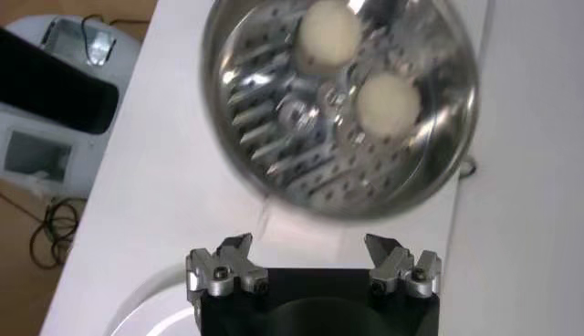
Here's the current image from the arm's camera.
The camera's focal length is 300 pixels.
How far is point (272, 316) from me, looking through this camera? Approximately 12.9 cm
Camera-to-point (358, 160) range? Approximately 36.8 cm
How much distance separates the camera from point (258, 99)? Approximately 36.3 cm
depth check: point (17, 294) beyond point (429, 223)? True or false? True
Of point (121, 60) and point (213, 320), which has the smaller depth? Point (213, 320)
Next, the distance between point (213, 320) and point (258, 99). Approximately 27.8 cm
